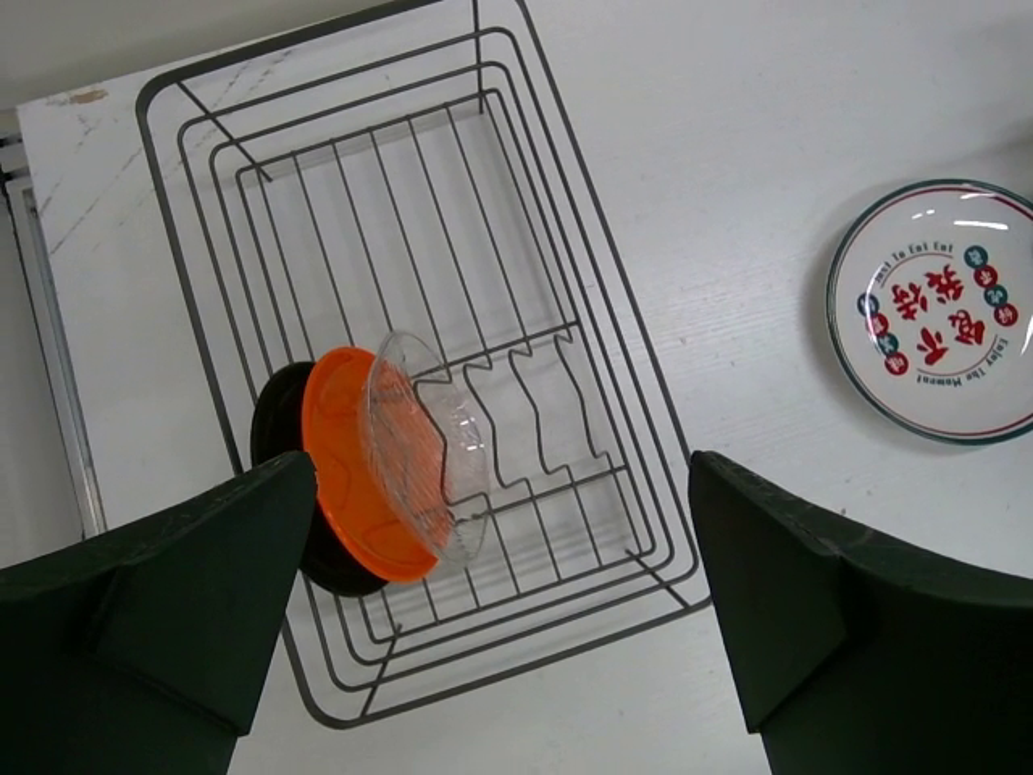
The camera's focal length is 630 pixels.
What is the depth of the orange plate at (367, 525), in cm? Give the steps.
Actual size ~ 13.4 cm
Opposite edges: (324, 357), (393, 580)
Size in pixels = sqrt((393 - 324)**2 + (580 - 357)**2) = 233 px
Distance = focal length * actual size / size in pixels = 630 * 13.4 / 233 = 36.2 cm
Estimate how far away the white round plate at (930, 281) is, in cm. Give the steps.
Actual size ~ 19.1 cm
Opposite edges: (929, 181), (929, 436)
Size in pixels = 436 - 181 = 255 px
Distance = focal length * actual size / size in pixels = 630 * 19.1 / 255 = 47.2 cm
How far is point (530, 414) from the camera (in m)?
0.472
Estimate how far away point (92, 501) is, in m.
0.471
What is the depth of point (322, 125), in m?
0.492
